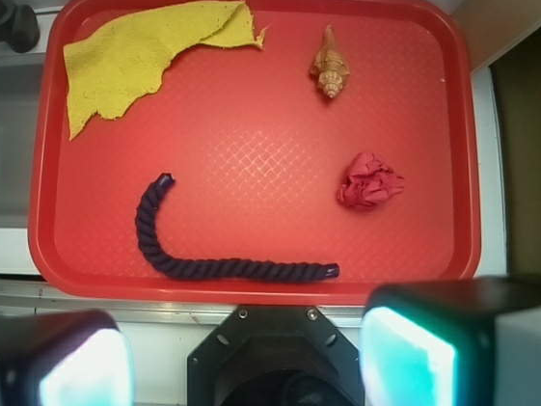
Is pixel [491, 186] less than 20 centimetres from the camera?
No.

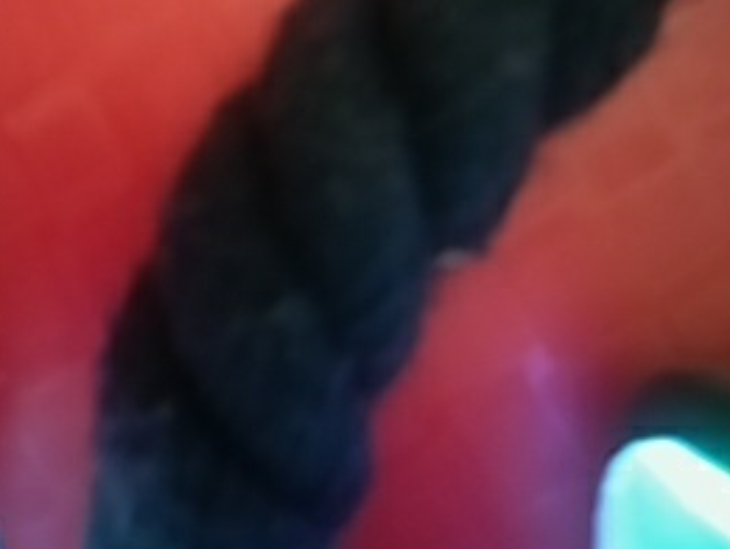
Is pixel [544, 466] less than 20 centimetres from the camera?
Yes.

